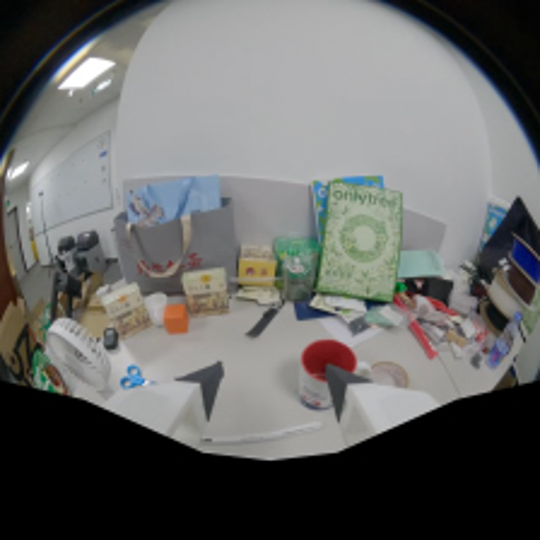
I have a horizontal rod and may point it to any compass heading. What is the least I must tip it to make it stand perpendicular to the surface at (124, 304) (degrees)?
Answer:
around 2 deg
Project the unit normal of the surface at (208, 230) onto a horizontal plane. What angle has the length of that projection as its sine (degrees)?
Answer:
around 87 deg
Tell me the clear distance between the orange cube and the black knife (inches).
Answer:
around 5.3 inches
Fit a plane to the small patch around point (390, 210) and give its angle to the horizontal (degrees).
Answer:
around 63 deg
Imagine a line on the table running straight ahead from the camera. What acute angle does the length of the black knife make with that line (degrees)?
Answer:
around 32 deg
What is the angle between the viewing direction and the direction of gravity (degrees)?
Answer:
around 61 deg
